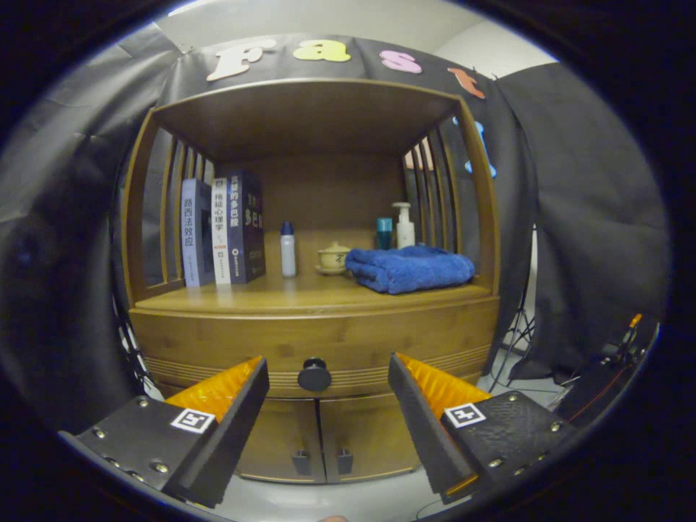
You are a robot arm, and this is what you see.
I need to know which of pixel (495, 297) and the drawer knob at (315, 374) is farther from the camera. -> pixel (495, 297)
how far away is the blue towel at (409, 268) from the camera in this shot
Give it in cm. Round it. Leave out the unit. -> 33
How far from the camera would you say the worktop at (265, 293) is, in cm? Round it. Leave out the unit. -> 36
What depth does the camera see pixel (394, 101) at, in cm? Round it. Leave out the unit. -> 33
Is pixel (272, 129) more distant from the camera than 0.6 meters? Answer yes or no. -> No.
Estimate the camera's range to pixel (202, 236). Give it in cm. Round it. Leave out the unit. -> 43
